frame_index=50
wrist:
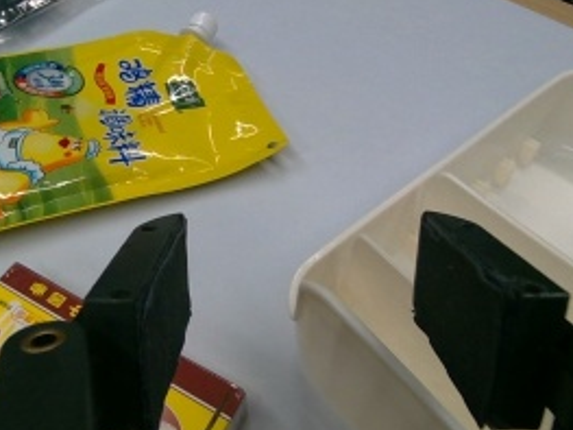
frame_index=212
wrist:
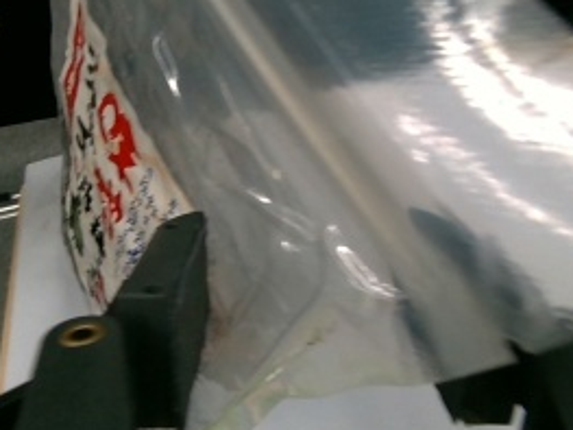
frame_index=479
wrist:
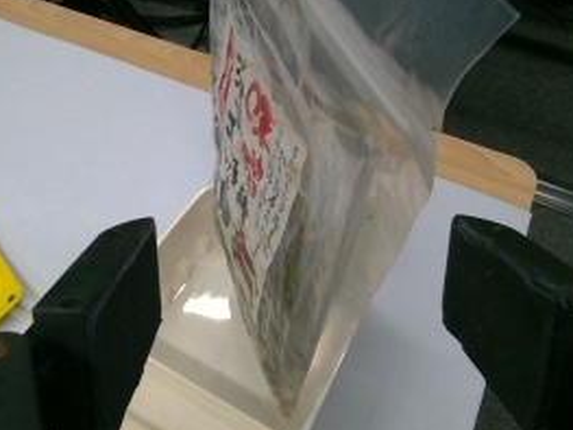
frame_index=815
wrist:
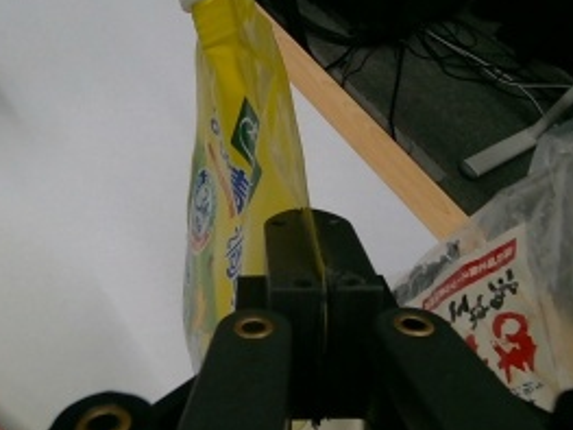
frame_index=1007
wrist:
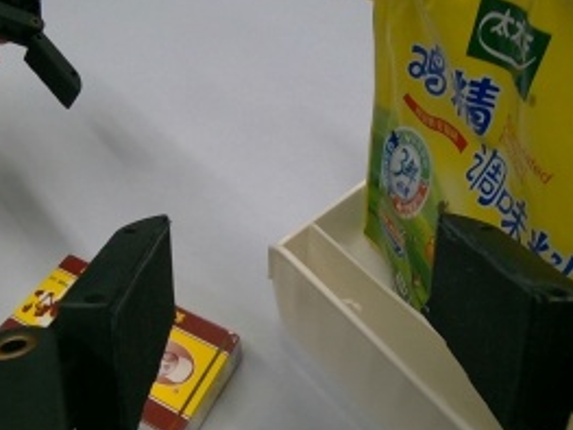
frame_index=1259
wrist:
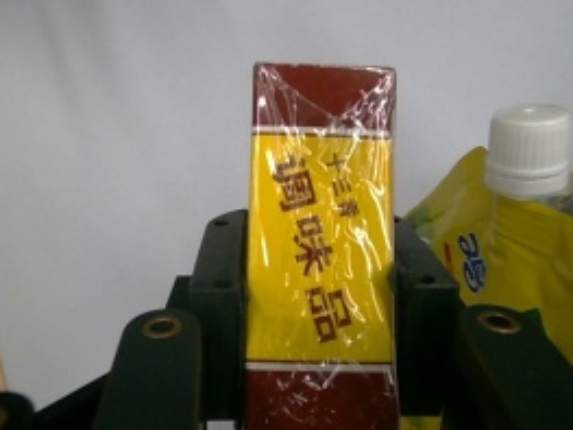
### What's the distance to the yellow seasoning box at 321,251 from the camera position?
About 8.3 centimetres.

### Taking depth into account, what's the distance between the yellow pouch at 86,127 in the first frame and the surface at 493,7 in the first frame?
About 33.6 centimetres.

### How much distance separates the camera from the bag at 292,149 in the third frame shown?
About 16.2 centimetres.

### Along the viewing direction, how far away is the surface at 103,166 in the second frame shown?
About 17.5 centimetres.

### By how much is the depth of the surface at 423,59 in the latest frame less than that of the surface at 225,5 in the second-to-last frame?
16.2 centimetres.

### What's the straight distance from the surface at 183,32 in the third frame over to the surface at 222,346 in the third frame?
About 159.2 centimetres.

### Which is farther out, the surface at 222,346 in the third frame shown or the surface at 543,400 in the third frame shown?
The surface at 222,346 in the third frame shown.

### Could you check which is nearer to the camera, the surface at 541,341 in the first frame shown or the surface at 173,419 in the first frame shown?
The surface at 541,341 in the first frame shown.

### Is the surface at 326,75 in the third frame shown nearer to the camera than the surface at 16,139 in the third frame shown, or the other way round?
The surface at 326,75 in the third frame shown.

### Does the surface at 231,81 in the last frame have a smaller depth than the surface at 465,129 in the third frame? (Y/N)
Y.

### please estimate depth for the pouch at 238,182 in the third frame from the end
About 13.3 centimetres.

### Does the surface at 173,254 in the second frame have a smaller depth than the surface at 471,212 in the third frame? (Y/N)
Y.

